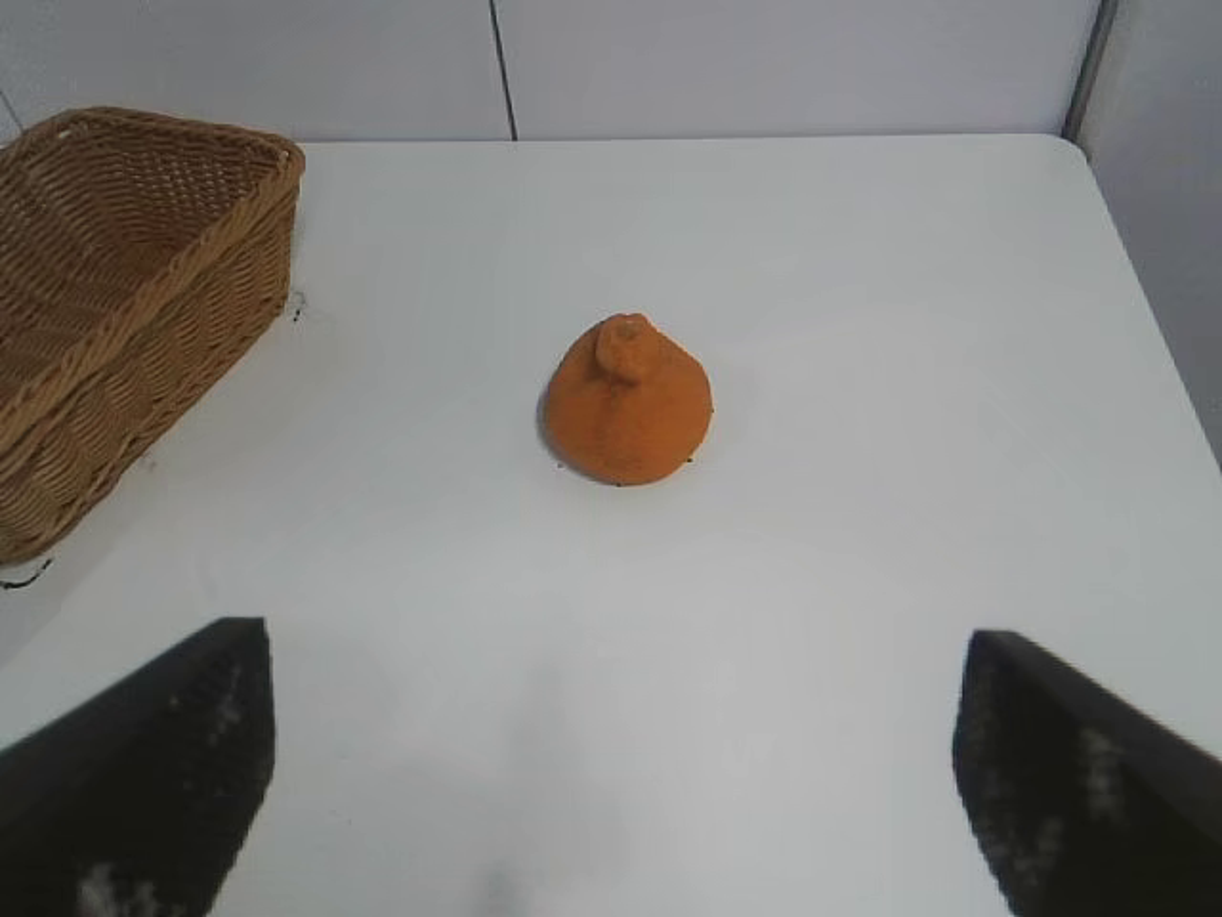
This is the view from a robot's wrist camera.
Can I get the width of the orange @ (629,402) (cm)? The orange @ (629,402) is approximately 8.0 centimeters in width.
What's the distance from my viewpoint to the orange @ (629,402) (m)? The depth of the orange @ (629,402) is 0.447 meters.
